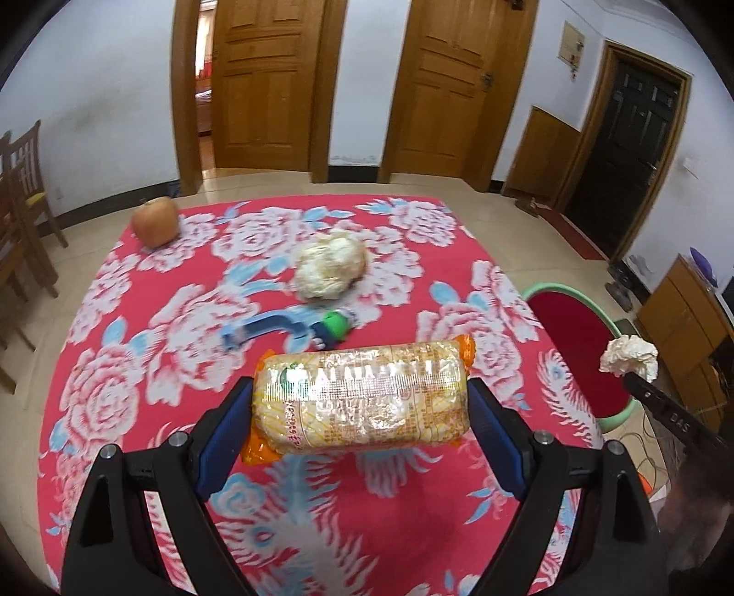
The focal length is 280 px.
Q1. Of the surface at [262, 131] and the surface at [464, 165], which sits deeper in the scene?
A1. the surface at [464, 165]

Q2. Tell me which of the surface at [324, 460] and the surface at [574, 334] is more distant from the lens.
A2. the surface at [574, 334]

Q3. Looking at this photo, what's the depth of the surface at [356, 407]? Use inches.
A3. about 3.9 inches

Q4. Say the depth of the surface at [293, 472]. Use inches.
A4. about 6.3 inches

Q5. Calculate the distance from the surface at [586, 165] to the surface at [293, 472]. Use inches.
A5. about 123.4 inches

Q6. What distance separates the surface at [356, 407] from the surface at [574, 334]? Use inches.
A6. about 19.0 inches

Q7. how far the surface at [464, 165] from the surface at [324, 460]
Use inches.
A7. about 99.8 inches

